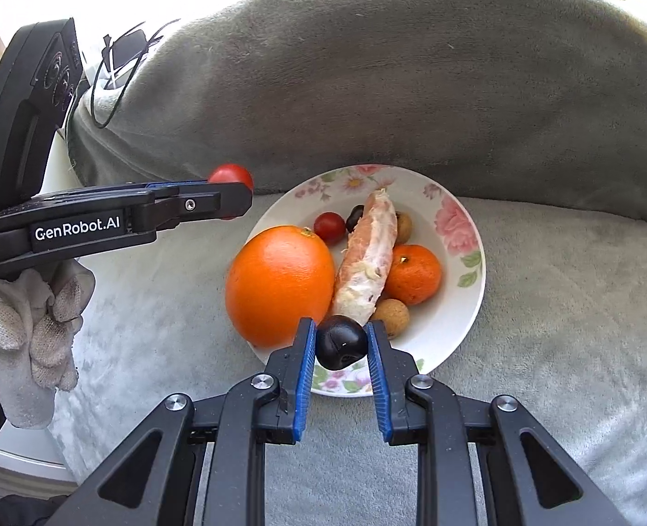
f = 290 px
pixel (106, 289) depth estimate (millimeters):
312
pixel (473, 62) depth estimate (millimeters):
117
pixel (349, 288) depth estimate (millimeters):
160
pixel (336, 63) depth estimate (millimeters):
147
